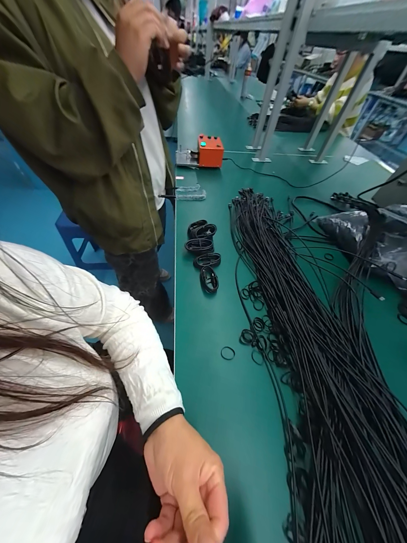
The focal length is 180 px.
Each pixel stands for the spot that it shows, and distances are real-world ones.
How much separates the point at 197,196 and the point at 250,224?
0.239m

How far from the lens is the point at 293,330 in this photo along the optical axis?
386 mm

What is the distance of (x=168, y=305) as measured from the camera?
105.0 cm

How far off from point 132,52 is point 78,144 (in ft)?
0.641

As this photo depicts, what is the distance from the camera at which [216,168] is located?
82.2 centimetres

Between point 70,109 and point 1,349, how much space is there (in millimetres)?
412

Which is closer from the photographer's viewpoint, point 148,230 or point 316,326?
point 316,326

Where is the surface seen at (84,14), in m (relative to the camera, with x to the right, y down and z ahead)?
(-0.230, -0.496, 0.346)

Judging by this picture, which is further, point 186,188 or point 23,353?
point 186,188

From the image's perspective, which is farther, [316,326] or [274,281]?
[274,281]

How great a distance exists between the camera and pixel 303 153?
3.366ft

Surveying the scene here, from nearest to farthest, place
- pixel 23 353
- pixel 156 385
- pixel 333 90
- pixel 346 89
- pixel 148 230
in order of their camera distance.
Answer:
pixel 23 353
pixel 156 385
pixel 148 230
pixel 333 90
pixel 346 89

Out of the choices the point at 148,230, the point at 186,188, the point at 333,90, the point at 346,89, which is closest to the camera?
the point at 148,230

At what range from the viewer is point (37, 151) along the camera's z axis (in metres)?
0.358

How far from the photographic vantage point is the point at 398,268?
46.0cm

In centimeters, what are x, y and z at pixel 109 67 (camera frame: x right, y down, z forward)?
(-15.8, -34.1, 30.0)

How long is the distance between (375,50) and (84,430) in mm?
1309

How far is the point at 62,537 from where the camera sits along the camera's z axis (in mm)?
148

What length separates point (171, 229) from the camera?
1.150 meters

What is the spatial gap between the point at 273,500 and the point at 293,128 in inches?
68.87

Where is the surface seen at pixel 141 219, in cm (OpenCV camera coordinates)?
(-19.4, -16.2, 55.9)

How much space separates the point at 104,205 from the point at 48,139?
160 millimetres

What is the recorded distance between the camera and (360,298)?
436 mm
